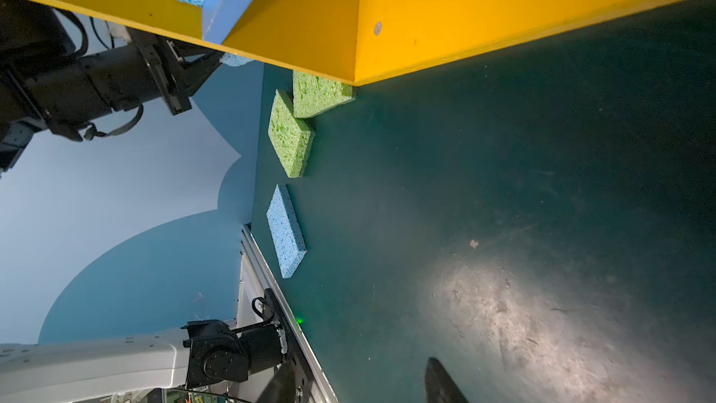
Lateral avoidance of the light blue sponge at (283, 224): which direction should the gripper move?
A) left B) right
B)
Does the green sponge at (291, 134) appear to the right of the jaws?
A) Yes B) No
B)
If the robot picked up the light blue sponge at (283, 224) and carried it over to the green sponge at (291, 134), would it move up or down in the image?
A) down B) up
B)
